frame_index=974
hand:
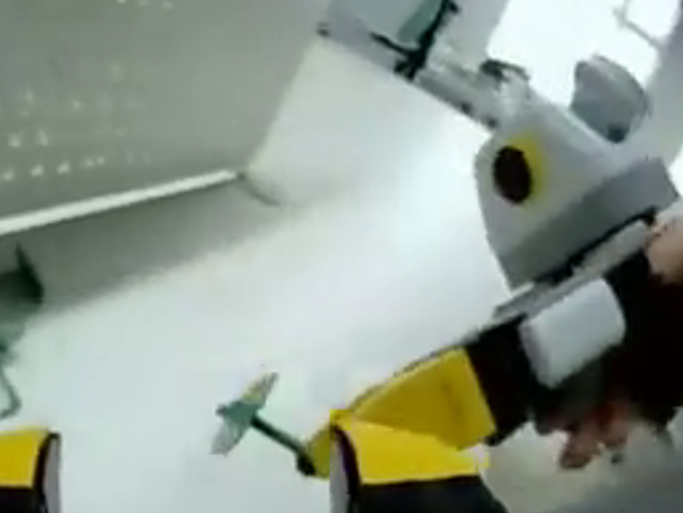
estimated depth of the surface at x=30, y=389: 27cm
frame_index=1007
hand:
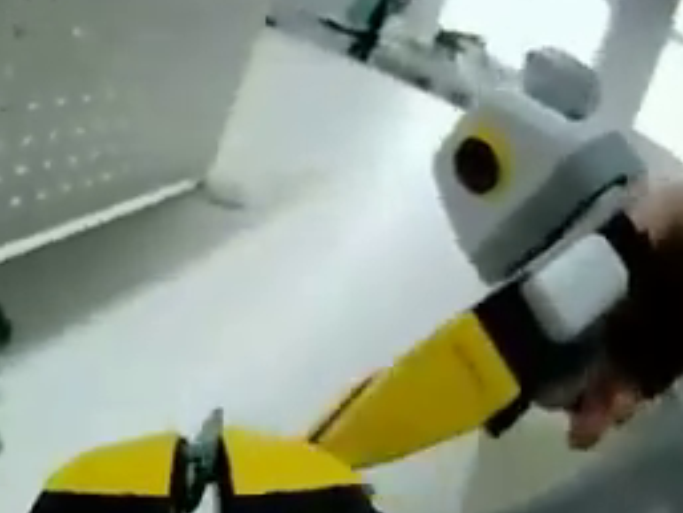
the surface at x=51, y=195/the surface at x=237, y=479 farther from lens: The surface at x=51, y=195
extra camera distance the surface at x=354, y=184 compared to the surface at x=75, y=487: 74cm
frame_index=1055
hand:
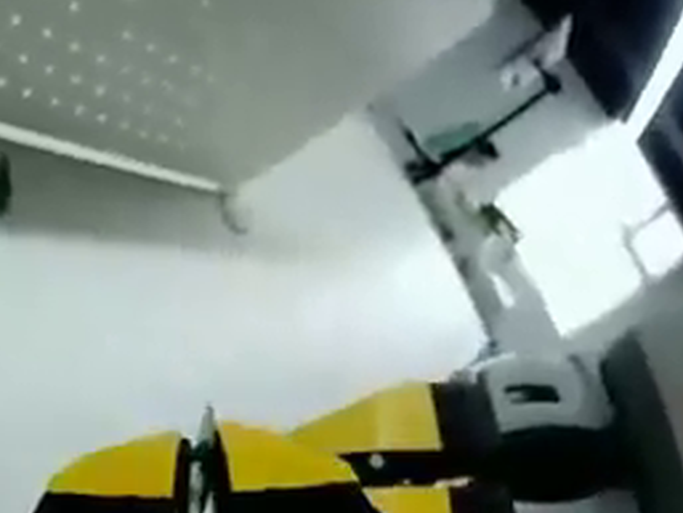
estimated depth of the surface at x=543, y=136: 508cm
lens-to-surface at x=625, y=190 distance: 491cm
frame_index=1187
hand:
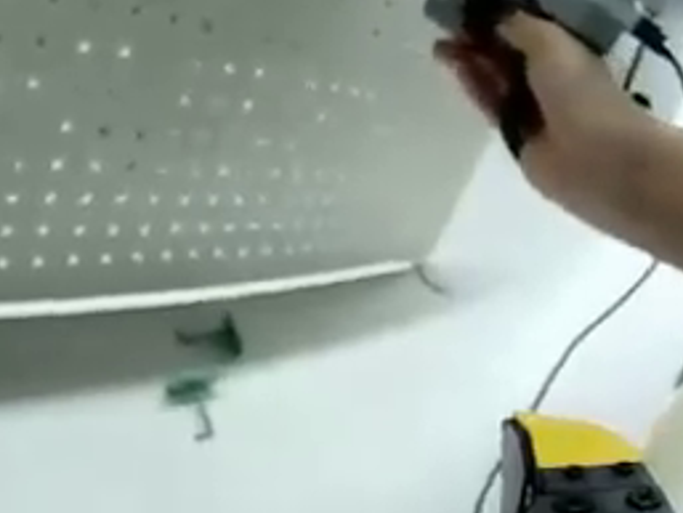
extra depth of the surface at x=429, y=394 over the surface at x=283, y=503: 16cm
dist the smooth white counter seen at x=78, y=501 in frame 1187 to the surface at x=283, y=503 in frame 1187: 13cm
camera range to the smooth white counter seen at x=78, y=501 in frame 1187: 27cm
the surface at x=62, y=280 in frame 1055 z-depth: 35cm
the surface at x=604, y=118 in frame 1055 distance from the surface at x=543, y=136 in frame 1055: 68cm
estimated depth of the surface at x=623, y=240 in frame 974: 19cm
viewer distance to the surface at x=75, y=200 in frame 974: 40cm
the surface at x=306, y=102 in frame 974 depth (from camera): 103cm
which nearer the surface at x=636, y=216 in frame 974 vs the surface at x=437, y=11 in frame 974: The surface at x=636, y=216 in frame 974
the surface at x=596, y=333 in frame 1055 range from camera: 493cm
